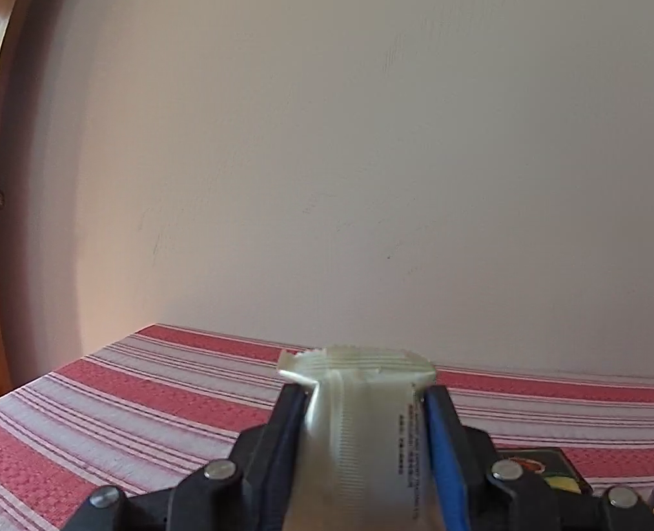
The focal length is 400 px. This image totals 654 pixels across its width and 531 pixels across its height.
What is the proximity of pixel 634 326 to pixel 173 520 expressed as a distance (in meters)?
0.63

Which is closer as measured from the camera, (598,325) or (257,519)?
(257,519)

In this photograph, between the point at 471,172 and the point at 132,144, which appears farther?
the point at 132,144

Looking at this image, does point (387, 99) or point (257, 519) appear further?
point (387, 99)

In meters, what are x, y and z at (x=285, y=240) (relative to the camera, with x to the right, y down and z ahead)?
(-0.058, -0.035, 0.549)

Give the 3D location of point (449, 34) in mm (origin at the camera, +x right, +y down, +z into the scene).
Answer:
(158, -321, 457)

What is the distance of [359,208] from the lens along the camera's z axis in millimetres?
520

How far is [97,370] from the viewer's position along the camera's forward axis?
413 millimetres

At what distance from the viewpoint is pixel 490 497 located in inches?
2.73

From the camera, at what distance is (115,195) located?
0.60m

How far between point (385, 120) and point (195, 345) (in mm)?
402

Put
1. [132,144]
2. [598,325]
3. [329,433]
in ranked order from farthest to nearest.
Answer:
[132,144] > [598,325] > [329,433]

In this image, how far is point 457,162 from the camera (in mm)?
483

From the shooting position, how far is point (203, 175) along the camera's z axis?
0.56m

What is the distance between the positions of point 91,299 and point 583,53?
35.54 inches

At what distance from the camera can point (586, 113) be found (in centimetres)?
43.1

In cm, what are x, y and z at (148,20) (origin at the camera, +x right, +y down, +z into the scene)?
(-32.1, -43.3, 54.8)

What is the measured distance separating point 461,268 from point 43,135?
82.0 centimetres

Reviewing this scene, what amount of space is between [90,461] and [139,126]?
51.8 cm

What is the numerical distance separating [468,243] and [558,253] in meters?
0.13

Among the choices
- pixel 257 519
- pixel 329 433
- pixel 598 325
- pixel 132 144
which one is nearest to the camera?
pixel 257 519

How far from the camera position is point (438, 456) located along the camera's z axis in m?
0.09

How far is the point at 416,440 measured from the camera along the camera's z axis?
0.10 m
